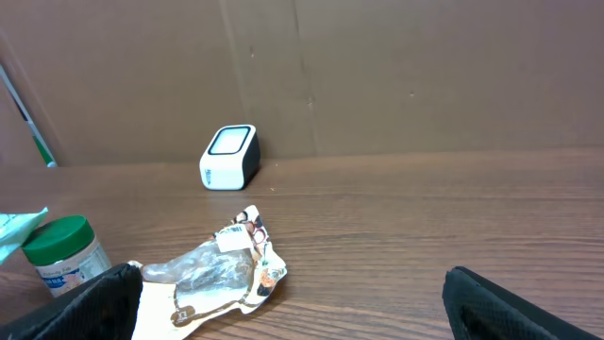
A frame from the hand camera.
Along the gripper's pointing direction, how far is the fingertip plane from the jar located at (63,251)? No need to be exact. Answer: 20 centimeters
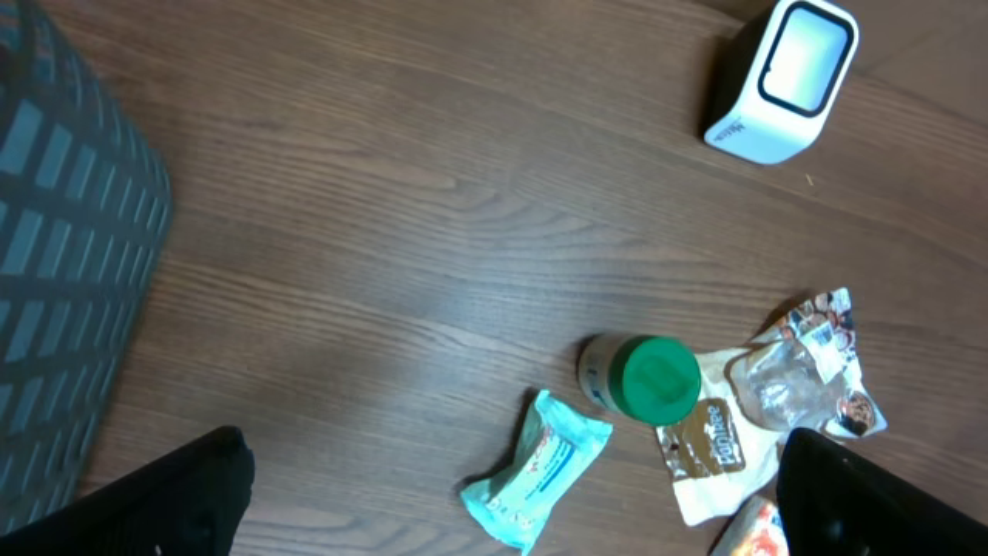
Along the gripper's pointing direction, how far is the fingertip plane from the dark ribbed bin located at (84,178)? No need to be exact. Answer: 16 centimeters
